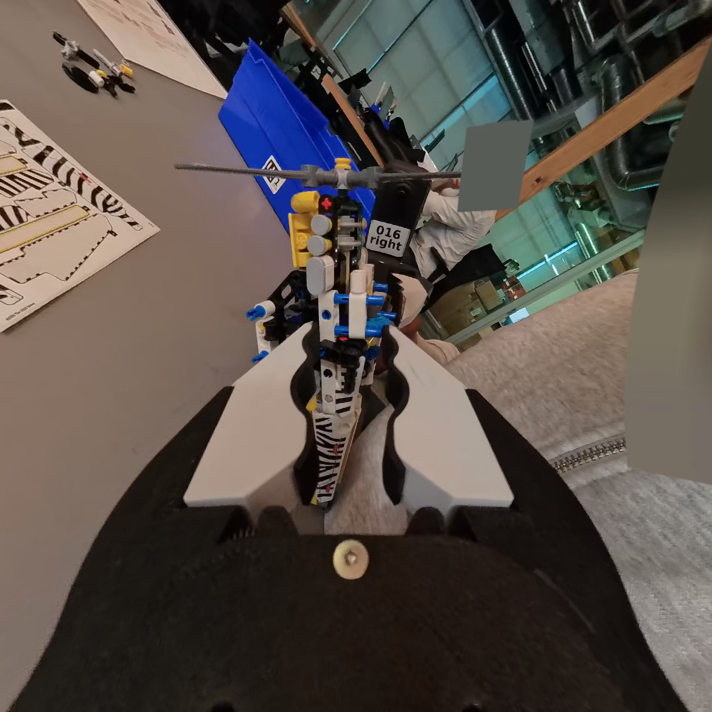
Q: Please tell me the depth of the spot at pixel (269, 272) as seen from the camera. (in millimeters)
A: approx. 348 millimeters
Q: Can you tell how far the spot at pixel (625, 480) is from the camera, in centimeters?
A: approx. 13.5 centimeters
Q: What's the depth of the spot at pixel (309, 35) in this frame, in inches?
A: approx. 114.3 inches
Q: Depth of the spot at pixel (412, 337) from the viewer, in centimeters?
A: approx. 27.6 centimeters
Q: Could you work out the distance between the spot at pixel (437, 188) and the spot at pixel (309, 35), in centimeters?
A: approx. 258.1 centimeters
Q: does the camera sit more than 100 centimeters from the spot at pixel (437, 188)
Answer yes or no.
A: yes
